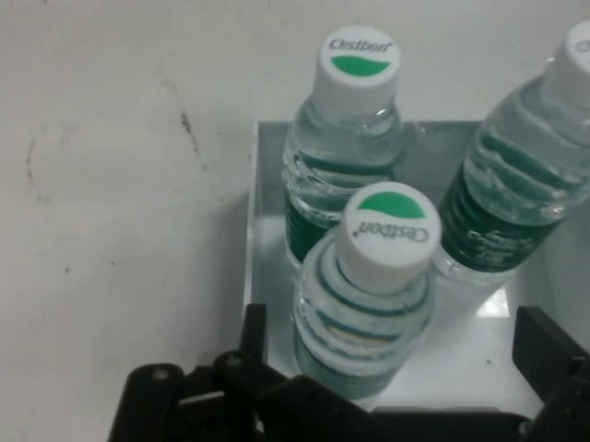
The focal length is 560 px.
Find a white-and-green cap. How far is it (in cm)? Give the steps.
Position in the image: (388, 238)
Endpoints: (362, 288), (410, 187)
Apparent size = sqrt((410 - 362)^2 + (288 - 187)^2) = 112 px
Real size: about 3.9 cm
Depth = focal length * real size / apparent size = 560 * 3.9 / 112 = 19.5 cm
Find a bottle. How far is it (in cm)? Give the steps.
Position in the image: (343, 146)
Endpoints: (286, 145), (400, 142)
Apparent size = sqrt((400 - 286)^2 + (145 - 142)^2) = 114 px
Real size: about 5.2 cm
Depth = focal length * real size / apparent size = 560 * 5.2 / 114 = 25.5 cm
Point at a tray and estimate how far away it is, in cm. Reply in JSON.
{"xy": [462, 367], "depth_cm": 34.6}
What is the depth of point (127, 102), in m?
0.44
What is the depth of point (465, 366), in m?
0.35
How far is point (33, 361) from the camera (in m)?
0.35
